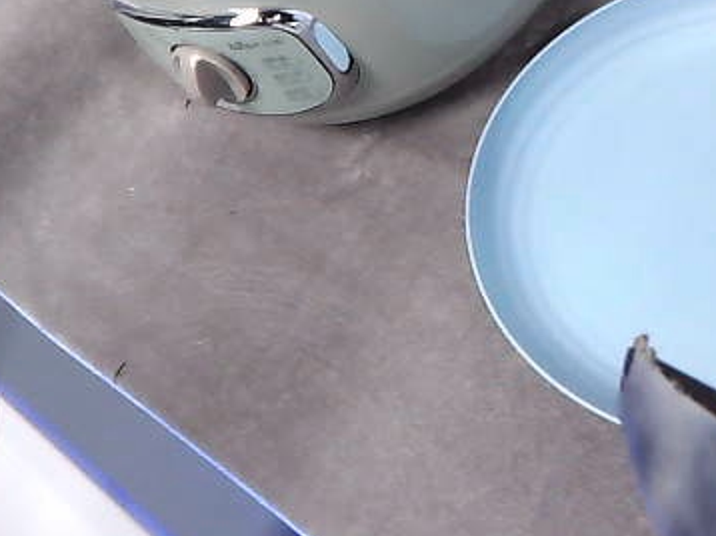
How much distance separates the camera from the plate @ (705, 171)?
about 0.374 m
lateral offset of the plate @ (705, 171) from the gripper fingers?
0.164 m to the right
